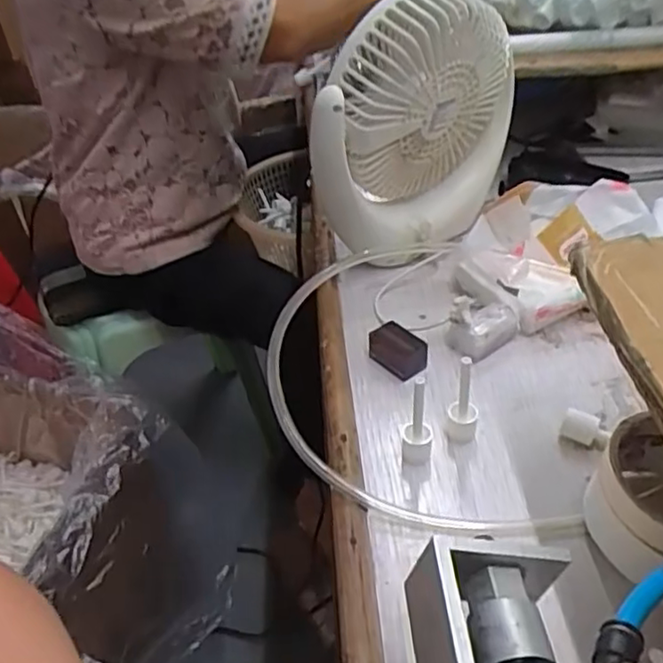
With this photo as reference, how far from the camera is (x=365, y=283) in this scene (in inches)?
22.13

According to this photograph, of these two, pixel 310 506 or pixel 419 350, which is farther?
pixel 310 506

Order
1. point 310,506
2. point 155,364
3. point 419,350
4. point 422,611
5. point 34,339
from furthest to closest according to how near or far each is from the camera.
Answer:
1. point 155,364
2. point 310,506
3. point 34,339
4. point 419,350
5. point 422,611

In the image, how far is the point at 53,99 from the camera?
0.83 m

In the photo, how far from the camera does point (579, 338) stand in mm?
493

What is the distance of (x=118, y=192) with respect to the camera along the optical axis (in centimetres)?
87.7

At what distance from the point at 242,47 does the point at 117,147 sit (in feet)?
0.76

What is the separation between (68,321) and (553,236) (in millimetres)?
784

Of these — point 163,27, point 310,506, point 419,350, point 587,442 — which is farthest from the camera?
point 310,506

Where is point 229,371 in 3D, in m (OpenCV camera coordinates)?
(-0.243, 0.094, 1.556)

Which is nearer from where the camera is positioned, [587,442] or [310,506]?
[587,442]

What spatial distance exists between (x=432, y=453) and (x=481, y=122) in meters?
0.31

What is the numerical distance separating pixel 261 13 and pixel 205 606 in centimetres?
68.4

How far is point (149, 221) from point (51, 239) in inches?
20.67

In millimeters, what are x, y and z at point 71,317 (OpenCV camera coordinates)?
(-409, -22, 1025)

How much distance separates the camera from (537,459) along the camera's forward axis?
0.41 m

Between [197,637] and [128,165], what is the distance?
607 millimetres

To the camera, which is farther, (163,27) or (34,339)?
(34,339)

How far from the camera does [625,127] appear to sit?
2.457ft

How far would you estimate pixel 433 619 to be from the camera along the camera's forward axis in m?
0.25

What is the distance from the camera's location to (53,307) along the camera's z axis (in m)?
1.03

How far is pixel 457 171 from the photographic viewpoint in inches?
23.38

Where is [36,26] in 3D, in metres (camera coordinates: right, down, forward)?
(-0.343, -0.355, 0.758)
